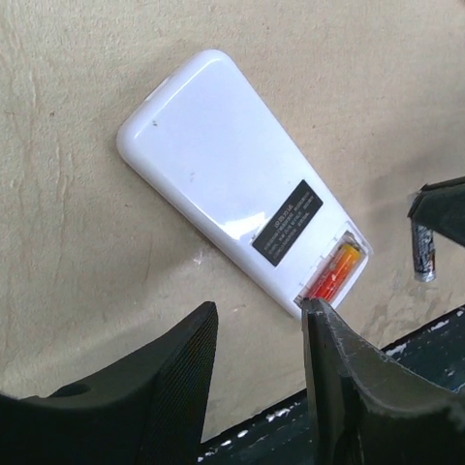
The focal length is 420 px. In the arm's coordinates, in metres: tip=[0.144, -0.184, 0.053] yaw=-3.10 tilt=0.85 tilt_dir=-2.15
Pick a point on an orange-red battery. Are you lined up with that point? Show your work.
Orange-red battery: pixel (339, 268)
Spot straight below the gripper: (211, 274)
Error right in the image ≈ 0.063 m
Error up in the image ≈ -0.003 m
Image right, in the arm's axes = (cos(yaw), sin(yaw)) = (cos(-3.10), sin(-3.10)) = (-0.999, -0.042)
Image up, in the arm's axes = (-sin(yaw), cos(yaw)) = (0.042, -0.999)
Move = error right × image right + error up × image up = 0.063 × (-0.999, -0.042) + (-0.003) × (0.042, -0.999) = (-0.063, 0.000) m
Goal = tip + move = (0.144, -0.184) + (-0.063, 0.000) = (0.081, -0.184) m
Length of the move = √((-0.063)² + 0.000²) = 0.063 m
Lined up (within 0.02 m)? 0.063 ≥ 0.02, so no
